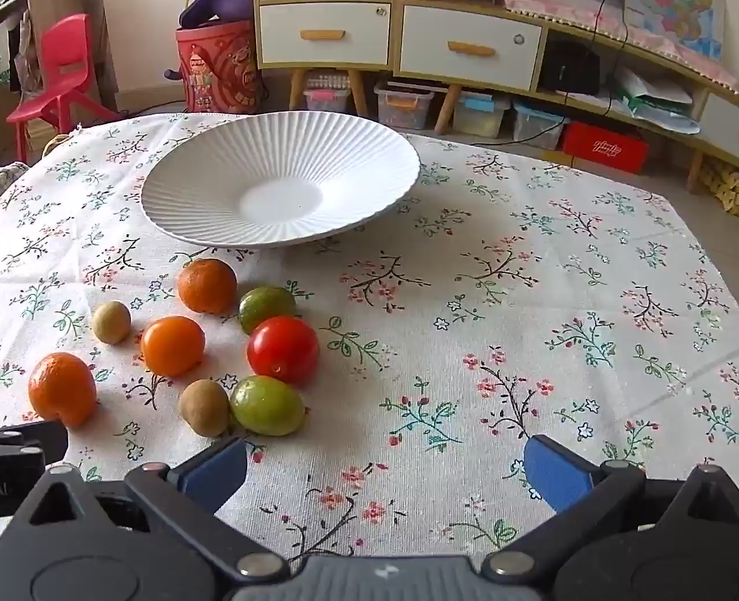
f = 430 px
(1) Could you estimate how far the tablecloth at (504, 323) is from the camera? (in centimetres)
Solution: 26.0 centimetres
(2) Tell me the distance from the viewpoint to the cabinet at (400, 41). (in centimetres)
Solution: 100.6 centimetres
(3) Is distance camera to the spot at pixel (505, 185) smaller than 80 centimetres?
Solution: yes
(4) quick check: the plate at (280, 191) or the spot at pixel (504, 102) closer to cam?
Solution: the plate at (280, 191)
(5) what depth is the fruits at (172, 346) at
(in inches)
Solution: 8.3 inches
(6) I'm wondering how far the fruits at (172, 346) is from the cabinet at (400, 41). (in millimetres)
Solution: 1091 millimetres
